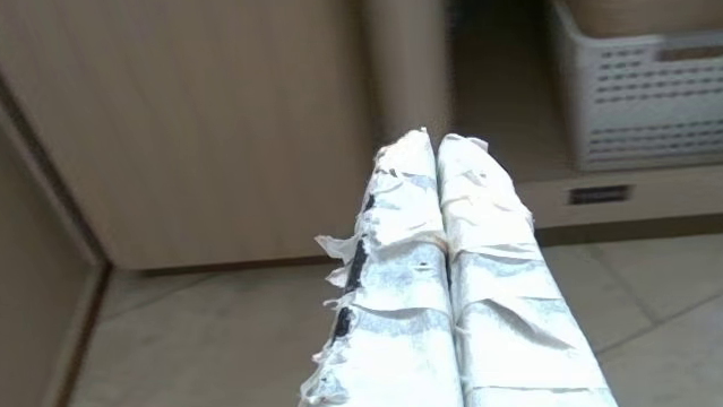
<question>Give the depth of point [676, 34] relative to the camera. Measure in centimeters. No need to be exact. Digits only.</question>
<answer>77</answer>
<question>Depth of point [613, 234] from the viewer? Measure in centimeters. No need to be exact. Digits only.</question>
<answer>92</answer>
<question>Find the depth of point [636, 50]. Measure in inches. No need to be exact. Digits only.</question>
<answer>30</answer>
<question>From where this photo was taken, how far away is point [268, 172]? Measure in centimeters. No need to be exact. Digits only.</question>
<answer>82</answer>
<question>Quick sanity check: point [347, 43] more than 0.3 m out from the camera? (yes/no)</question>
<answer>Yes</answer>
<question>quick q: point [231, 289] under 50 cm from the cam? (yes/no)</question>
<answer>No</answer>
